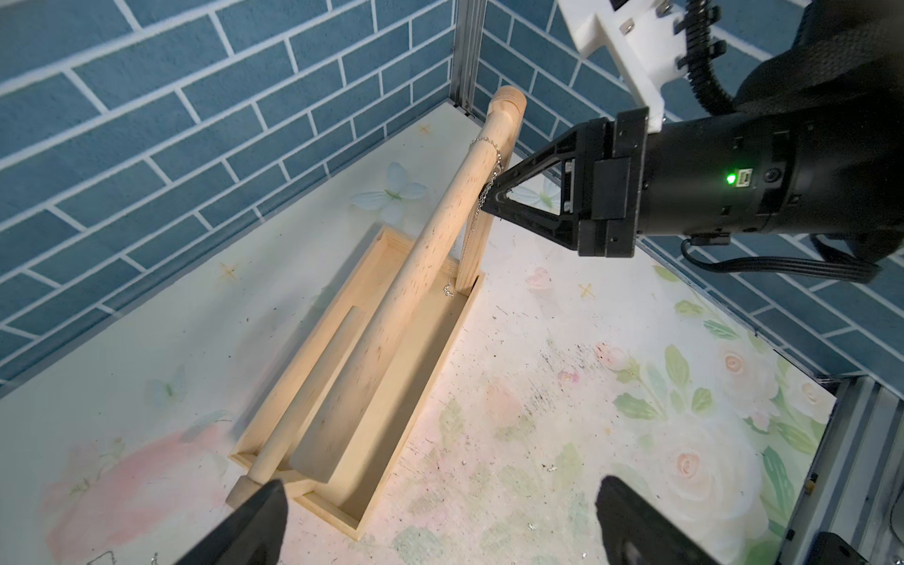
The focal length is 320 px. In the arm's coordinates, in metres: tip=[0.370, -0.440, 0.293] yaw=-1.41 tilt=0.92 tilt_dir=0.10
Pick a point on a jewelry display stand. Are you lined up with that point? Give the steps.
Jewelry display stand: at (382, 406)
Going straight down, the gripper lands at: (424, 470)
Gap right in the picture: about -0.050 m
Gap up in the picture: about 0.063 m
Picture right, in the arm's axes = (cos(yaw), sin(yaw)) = (cos(-1.41), sin(-1.41)) = (0.160, -0.987)
Picture up, in the arm's axes = (-sin(yaw), cos(yaw)) = (0.987, 0.160)
Move = gap right * picture right + gap up * picture up = -0.050 * (0.160, -0.987) + 0.063 * (0.987, 0.160) = (0.054, 0.059) m
Target = tip + move = (0.370, -0.440) + (0.054, 0.059) = (0.424, -0.381) m
Distance to move = sqrt(0.054^2 + 0.059^2) = 0.080 m
Lined up (within 0.02 m)? 0.080 >= 0.02, so no
